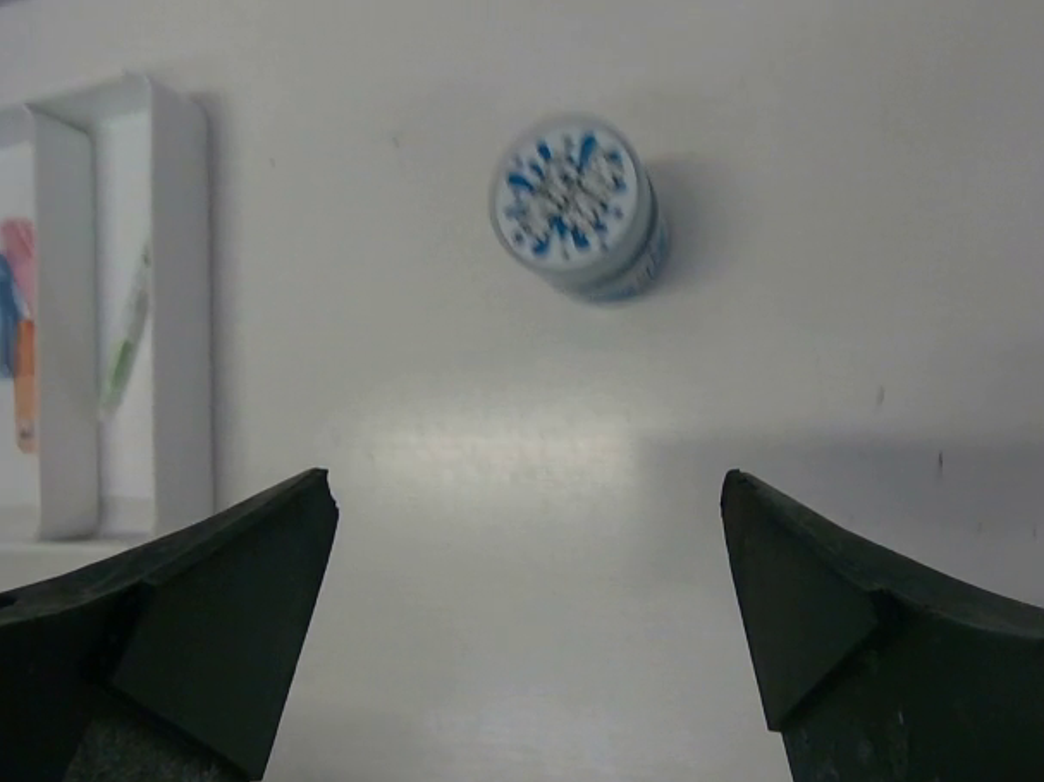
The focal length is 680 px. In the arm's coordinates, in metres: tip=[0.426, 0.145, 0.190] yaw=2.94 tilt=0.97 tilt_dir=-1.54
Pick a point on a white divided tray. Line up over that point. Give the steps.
White divided tray: pixel (155, 415)
Spot straight below the gripper: (661, 466)
Offset right in the image ≈ -0.262 m
Offset up in the image ≈ 0.024 m
Image right, in the arm's axes = (cos(yaw), sin(yaw)) = (cos(2.94), sin(2.94)) = (-0.980, 0.200)
Image up, in the arm's axes = (-sin(yaw), cos(yaw)) = (-0.200, -0.980)
Move = offset right * image right + offset up * image up = -0.262 * (-0.980, 0.200) + 0.024 * (-0.200, -0.980) = (0.252, -0.076) m
Goal = tip + move = (0.426, 0.145) + (0.252, -0.076) = (0.678, 0.069) m
Length of the move = sqrt(0.252^2 + (-0.076)^2) = 0.263 m
Already lined up (within 0.02 m)? 0.263 >= 0.02, so no
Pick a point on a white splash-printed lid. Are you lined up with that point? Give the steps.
White splash-printed lid: pixel (568, 191)
Spot straight below the gripper: (661, 466)
Offset right in the image ≈ -0.022 m
Offset up in the image ≈ 0.106 m
Image right, in the arm's axes = (cos(yaw), sin(yaw)) = (cos(2.94), sin(2.94)) = (-0.980, 0.200)
Image up, in the arm's axes = (-sin(yaw), cos(yaw)) = (-0.200, -0.980)
Move = offset right * image right + offset up * image up = -0.022 * (-0.980, 0.200) + 0.106 * (-0.200, -0.980) = (0.000, -0.108) m
Goal = tip + move = (0.426, 0.145) + (0.000, -0.108) = (0.426, 0.037) m
Length of the move = sqrt(0.000^2 + (-0.108)^2) = 0.108 m
Lined up (within 0.02 m)? 0.108 >= 0.02, so no
